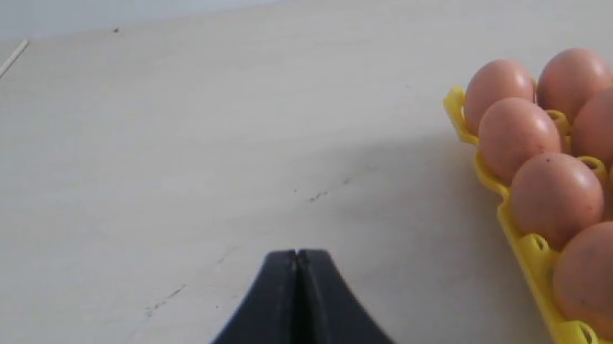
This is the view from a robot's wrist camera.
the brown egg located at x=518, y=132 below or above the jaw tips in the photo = Above.
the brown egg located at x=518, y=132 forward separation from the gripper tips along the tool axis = 172 millimetres.
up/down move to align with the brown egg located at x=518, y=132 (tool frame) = Down by 22 millimetres.
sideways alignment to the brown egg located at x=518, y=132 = Right by 119 millimetres.
